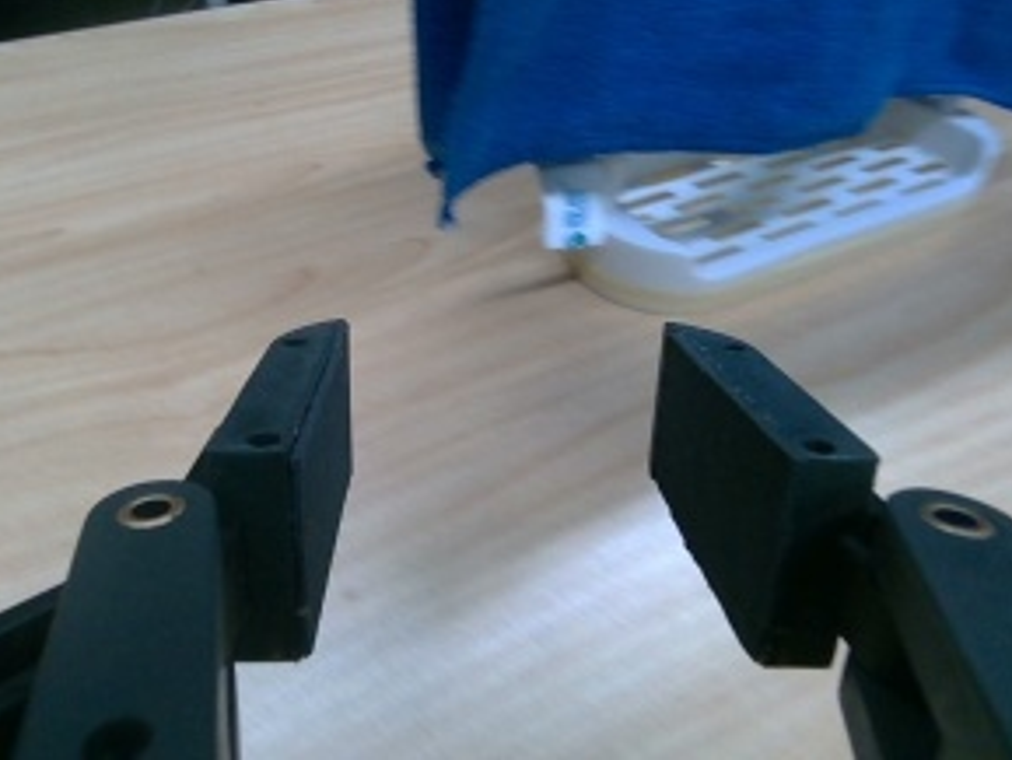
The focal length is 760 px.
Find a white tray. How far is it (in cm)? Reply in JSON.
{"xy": [786, 211], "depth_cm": 26.1}
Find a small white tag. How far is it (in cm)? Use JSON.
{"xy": [572, 218], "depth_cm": 22.6}
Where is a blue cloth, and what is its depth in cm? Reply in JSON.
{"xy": [754, 33], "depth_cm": 20.3}
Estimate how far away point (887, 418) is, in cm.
21.2
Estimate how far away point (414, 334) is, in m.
0.235
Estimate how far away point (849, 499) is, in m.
0.072
